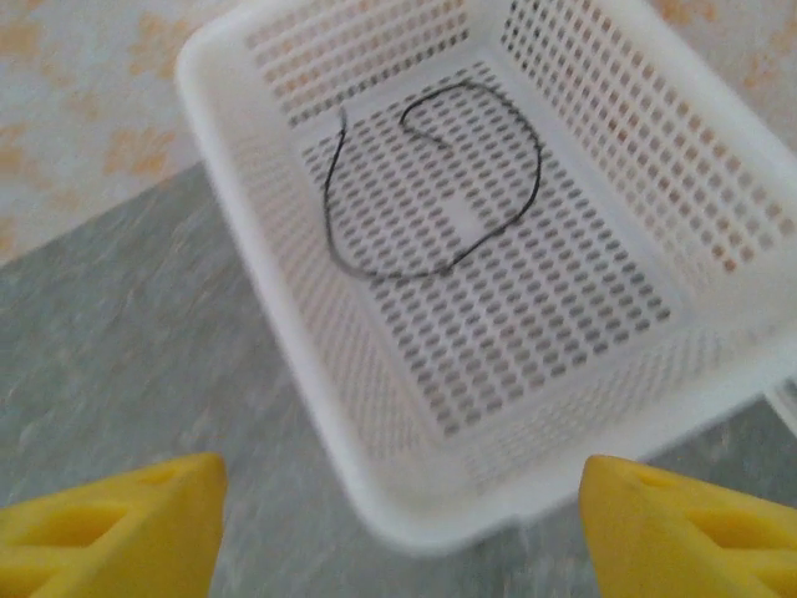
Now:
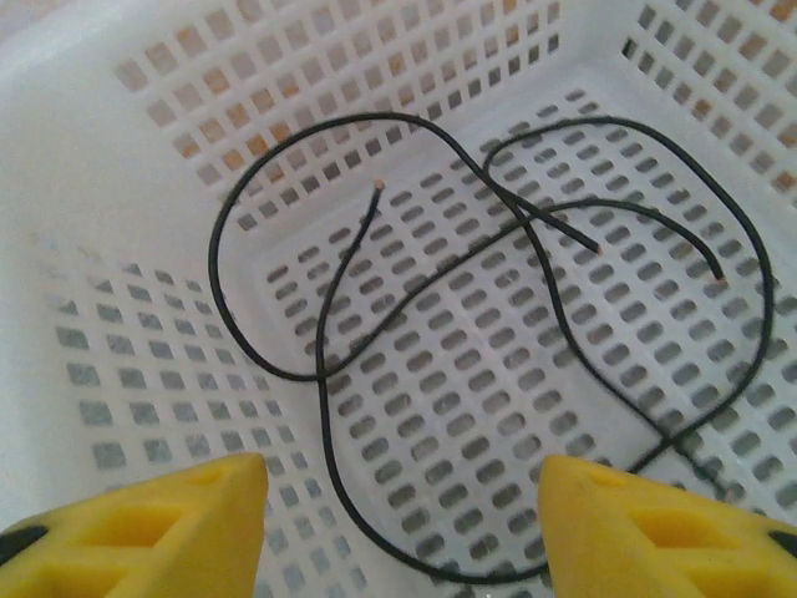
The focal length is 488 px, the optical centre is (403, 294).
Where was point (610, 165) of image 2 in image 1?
[471, 110]
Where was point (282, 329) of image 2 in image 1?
[296, 184]
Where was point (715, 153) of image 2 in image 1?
[521, 104]
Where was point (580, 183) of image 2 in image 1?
[452, 120]
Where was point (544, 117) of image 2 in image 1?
[442, 83]
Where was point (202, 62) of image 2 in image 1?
[268, 46]
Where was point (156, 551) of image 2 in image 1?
on the gripper
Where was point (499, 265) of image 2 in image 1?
[408, 156]
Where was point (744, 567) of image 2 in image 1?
on the gripper
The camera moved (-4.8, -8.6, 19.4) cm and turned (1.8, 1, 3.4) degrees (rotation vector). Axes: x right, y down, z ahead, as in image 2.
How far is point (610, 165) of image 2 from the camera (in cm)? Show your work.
Same point in image 1: (471, 110)
Lens distortion: small
Corrected for the turn = (471, 110) rotated by (-1.8, -1, -3.4) degrees = (451, 124)
Parallax in x = 451 − 610 = -159 px
Pixels from centre = 451 − 403 = 48 px
Depth = (focal length × move right − pixels from centre × move ahead) / parallax = (488 × (-4.8) − 48 × 19.4) / (-159) = (-2342.4 − 931.2) / (-159) = -3273.6 / (-159) = 20.6 cm
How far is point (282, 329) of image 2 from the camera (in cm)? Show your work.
Same point in image 1: (296, 184)
Lens distortion: small
Corrected for the turn = (296, 184) rotated by (-1.8, -1, -3.4) degrees = (282, 206)
Parallax in y = 206 − 329 = -123 px
Pixels from centre = 206 − 294 = -88 px
Depth = (focal length × move down − pixels from centre × move ahead) / parallax = (488 × (-8.6) − (-88) × 19.4) / (-123) = (-4196.8 − (-1707.2)) / (-123) = -2489.6 / (-123) = 20.2 cm
